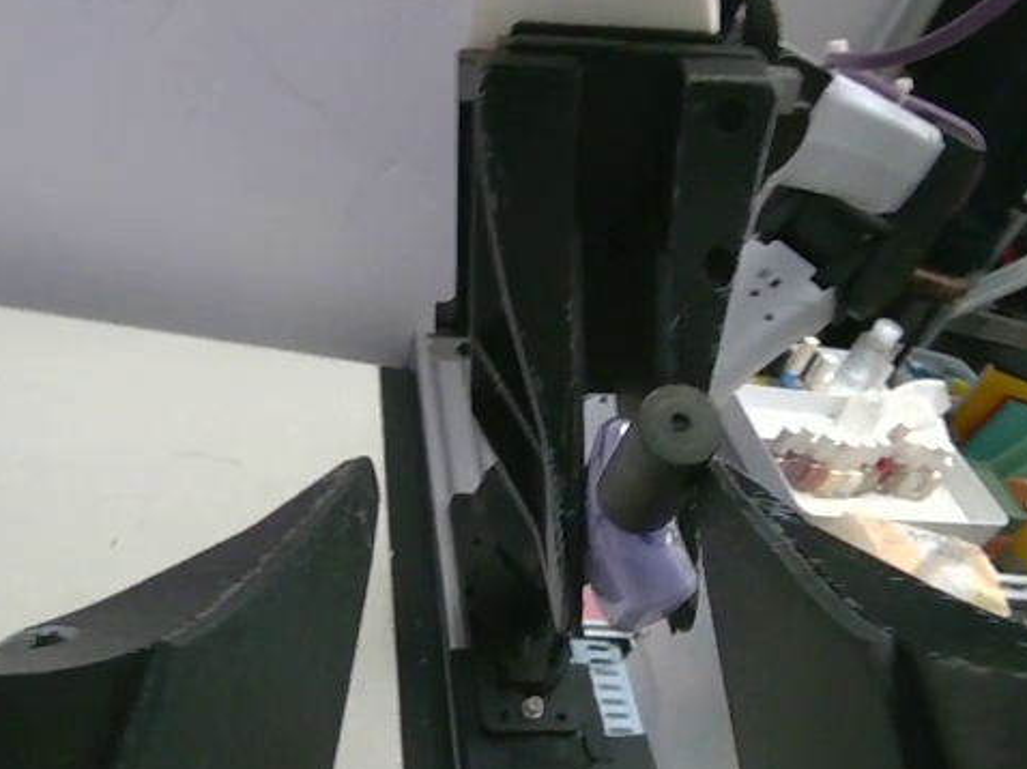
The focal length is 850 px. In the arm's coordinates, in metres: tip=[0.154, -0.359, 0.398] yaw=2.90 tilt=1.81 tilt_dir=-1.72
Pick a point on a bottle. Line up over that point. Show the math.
Bottle: pixel (637, 546)
Where the gripper would land: below the image
Gap right in the image ≈ 0.026 m
Gap up in the image ≈ 0.004 m
Image right, in the arm's axes = (cos(yaw), sin(yaw)) = (cos(2.90), sin(2.90)) = (-0.971, 0.239)
Image up, in the arm's axes = (-sin(yaw), cos(yaw)) = (-0.239, -0.971)
Move = gap right · image right + gap up · image up = 0.026 · (-0.971, 0.239) + 0.004 · (-0.239, -0.971) = (-0.026, 0.002) m
New position = tip + move = (0.154, -0.359) + (-0.026, 0.002) = (0.128, -0.357) m
Distance to move = √((-0.026)² + 0.002²) = 0.026 m
Lined up before the move (within 0.02 m)? 0.026 ≥ 0.02, so no
